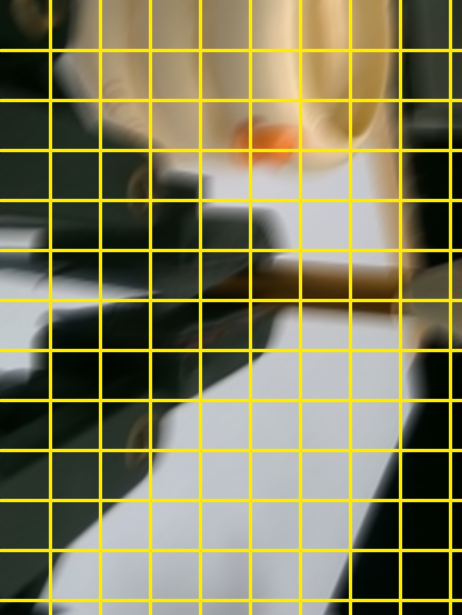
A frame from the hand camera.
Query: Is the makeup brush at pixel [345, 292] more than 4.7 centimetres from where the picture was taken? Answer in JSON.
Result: {"answer": true}
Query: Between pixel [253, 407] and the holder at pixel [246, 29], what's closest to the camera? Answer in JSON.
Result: {"answer": "holder at pixel [246, 29]"}
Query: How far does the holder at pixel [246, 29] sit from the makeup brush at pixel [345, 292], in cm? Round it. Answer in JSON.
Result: {"answer_cm": 11}
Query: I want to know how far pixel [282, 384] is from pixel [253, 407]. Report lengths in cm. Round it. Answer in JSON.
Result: {"answer_cm": 3}
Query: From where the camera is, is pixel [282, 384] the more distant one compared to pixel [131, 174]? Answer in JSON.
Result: {"answer": true}
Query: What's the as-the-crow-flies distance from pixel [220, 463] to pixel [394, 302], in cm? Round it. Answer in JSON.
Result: {"answer_cm": 29}
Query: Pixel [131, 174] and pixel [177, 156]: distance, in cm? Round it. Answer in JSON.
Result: {"answer_cm": 17}
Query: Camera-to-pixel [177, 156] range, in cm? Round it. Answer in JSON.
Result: {"answer_cm": 23}
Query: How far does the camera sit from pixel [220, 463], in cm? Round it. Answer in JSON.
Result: {"answer_cm": 36}
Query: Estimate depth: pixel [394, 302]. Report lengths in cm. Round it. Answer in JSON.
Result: {"answer_cm": 9}
